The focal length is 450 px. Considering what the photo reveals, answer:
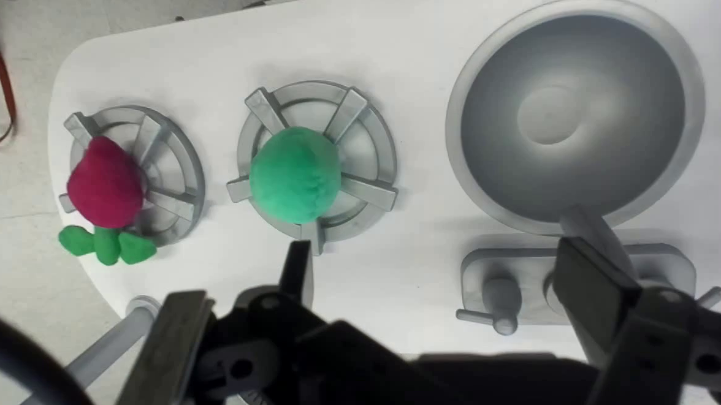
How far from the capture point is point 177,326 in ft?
0.333

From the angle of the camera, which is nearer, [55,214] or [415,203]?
[415,203]

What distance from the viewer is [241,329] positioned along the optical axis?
0.363 ft

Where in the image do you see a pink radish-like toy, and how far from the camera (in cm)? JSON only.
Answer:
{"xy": [105, 184], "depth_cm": 37.1}

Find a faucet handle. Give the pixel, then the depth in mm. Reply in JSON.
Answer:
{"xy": [503, 298], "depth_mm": 323}

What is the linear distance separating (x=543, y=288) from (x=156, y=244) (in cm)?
34.3

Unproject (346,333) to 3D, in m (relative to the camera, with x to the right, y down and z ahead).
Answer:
(-0.003, 0.028, 0.094)

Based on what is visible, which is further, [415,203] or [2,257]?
[2,257]

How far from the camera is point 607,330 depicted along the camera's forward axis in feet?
0.428

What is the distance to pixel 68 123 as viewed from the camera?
39.2cm

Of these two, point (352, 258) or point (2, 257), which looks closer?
point (352, 258)

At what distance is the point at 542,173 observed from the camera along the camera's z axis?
1.170ft

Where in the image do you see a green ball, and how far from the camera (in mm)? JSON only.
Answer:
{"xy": [297, 175], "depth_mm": 308}

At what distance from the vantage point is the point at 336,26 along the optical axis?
1.143 ft

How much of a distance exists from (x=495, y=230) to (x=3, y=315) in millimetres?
1376

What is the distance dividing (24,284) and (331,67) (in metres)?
1.191

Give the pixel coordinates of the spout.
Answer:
(594,234)

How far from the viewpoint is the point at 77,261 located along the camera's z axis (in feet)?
3.576

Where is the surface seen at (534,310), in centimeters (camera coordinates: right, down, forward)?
(13.4, 8.4, 34.5)

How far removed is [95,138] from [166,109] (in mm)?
62

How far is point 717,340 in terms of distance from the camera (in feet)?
0.365
